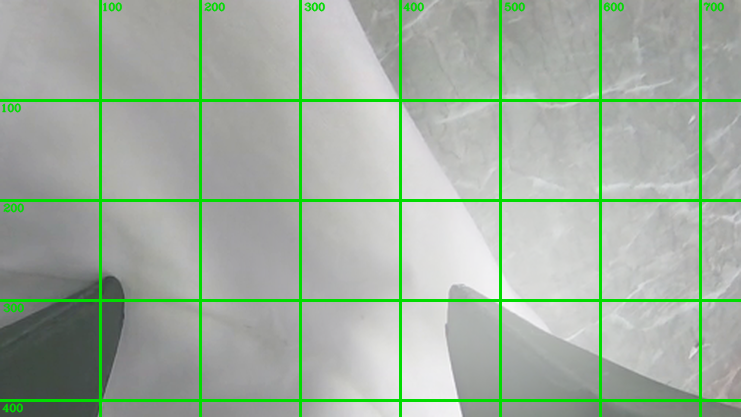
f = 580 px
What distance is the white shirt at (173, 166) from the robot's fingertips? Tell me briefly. approx 0.043 metres
